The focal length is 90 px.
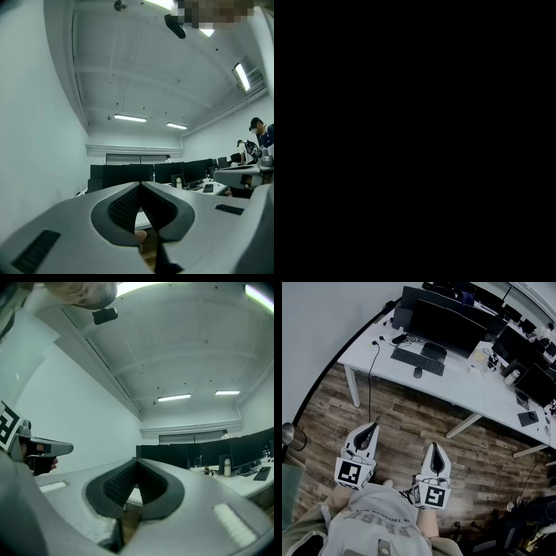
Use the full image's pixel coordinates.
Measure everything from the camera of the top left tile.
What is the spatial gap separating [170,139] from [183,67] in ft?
12.578

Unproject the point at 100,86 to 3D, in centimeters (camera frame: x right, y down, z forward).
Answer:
(-119.5, -164.2, 245.8)

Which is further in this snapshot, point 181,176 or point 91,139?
point 91,139

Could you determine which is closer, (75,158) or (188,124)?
(75,158)

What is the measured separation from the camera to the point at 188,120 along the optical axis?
4.260m

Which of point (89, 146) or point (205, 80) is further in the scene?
point (89, 146)

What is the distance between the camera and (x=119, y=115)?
2.949m

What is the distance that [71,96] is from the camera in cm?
204.9

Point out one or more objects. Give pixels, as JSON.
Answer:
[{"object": "person", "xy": [261, 133]}]

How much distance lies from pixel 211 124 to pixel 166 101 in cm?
271.9

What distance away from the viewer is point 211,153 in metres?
3.188

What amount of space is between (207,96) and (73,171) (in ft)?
17.488

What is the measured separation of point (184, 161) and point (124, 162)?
352.5 cm

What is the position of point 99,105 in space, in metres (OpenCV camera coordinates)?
(-1.511, -1.259, 3.200)

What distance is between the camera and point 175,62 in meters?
1.746

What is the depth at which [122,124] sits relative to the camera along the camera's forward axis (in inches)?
172.22

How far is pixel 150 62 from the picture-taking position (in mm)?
1815

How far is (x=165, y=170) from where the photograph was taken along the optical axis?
146.2cm
